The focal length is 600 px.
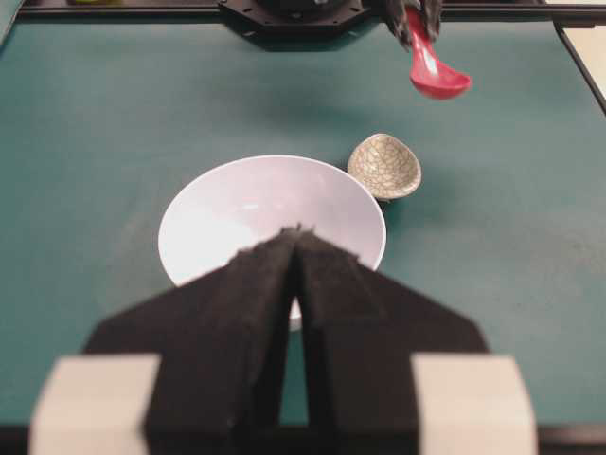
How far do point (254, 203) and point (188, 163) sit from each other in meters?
0.098

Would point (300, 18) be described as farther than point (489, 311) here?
Yes

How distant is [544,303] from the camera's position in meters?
0.433

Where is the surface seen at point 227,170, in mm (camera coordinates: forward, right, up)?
(475, -51, 42)

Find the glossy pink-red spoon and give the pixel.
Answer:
(432, 71)

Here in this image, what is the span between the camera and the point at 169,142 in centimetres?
57.2

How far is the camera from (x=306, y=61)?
2.197 ft

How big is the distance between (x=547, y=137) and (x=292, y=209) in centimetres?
26.5

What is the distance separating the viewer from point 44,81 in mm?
652

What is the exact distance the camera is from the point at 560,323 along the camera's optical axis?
42.1 centimetres

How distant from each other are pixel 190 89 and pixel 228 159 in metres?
0.127

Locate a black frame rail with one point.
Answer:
(454,13)

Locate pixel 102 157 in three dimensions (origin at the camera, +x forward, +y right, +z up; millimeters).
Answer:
(557, -176, 61)

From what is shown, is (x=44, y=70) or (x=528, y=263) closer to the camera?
(x=528, y=263)

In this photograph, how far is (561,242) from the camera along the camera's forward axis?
1.558ft

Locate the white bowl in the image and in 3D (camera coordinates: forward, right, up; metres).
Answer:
(189, 227), at (0.448, -0.076, -0.003)

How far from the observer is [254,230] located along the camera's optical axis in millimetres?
477

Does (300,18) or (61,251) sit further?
(300,18)

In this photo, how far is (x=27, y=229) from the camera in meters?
0.494

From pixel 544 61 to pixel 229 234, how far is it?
1.393 feet
